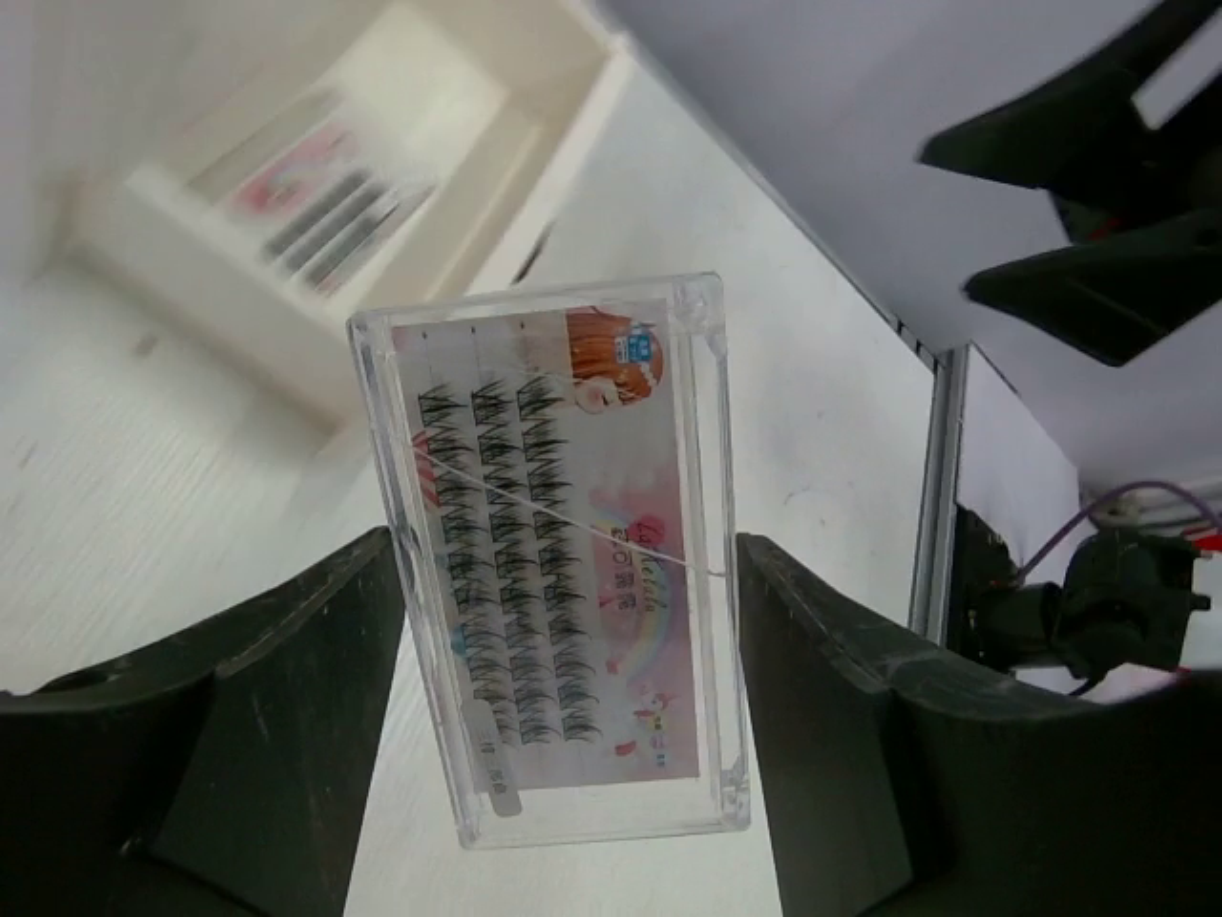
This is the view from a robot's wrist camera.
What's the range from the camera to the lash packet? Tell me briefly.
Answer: It's 0.125 m away.
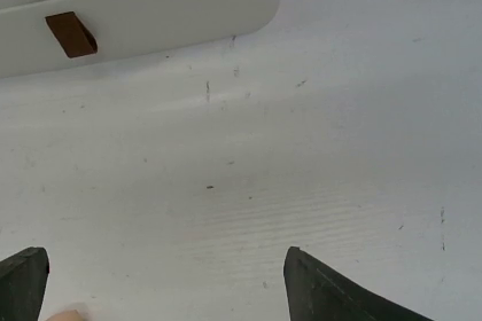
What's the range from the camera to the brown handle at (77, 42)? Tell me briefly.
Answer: It's 0.303 m away.
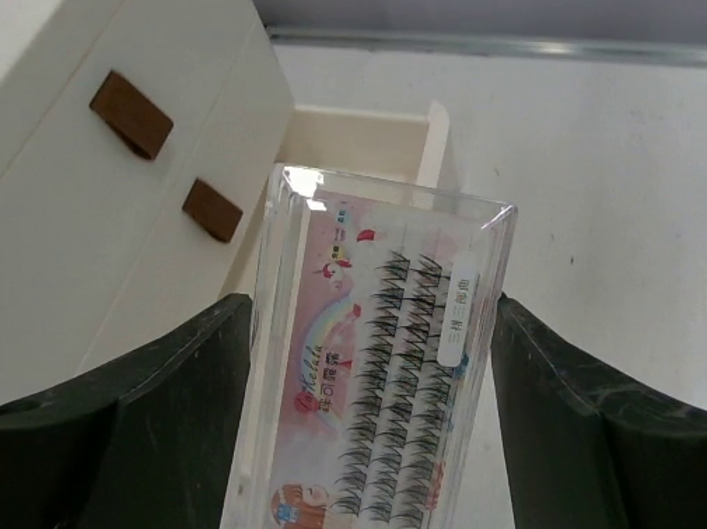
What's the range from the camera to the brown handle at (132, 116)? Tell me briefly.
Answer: It's 0.232 m away.
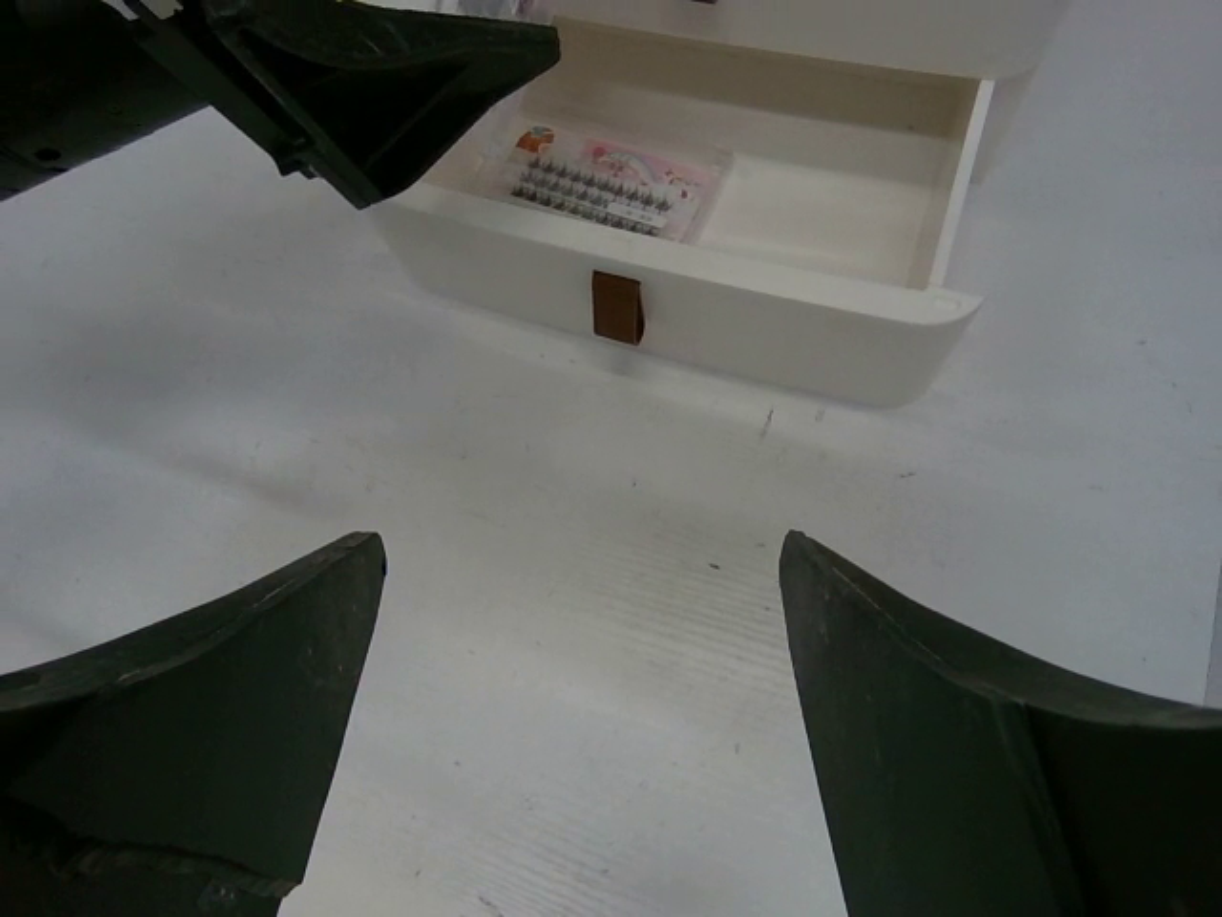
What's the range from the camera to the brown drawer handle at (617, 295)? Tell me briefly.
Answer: It's 0.308 m away.
